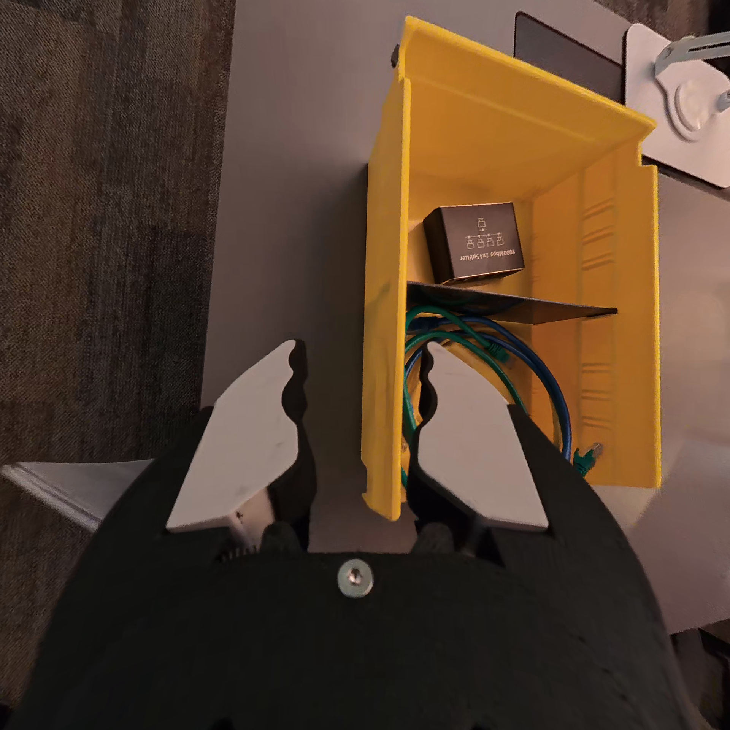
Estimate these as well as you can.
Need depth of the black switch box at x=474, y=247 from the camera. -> 0.266 m.
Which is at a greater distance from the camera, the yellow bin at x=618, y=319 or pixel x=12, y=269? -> Pixel x=12, y=269.
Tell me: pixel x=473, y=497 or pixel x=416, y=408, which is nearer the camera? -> Pixel x=473, y=497.
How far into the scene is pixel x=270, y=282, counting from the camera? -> 0.244 m.
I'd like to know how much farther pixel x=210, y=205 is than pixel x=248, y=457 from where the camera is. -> 0.826 m.
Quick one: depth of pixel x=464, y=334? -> 0.283 m.
